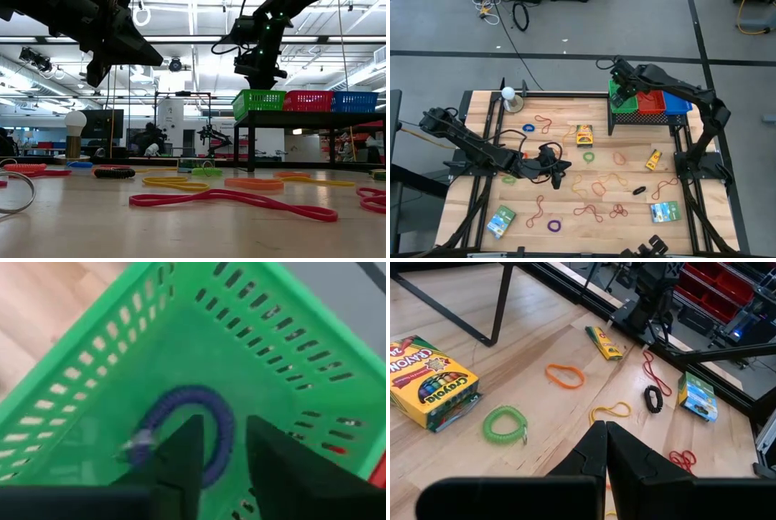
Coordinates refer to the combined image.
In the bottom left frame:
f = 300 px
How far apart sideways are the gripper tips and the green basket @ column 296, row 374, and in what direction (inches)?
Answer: Right by 1.5 in
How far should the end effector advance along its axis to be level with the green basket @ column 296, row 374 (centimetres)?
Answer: 4.6 cm
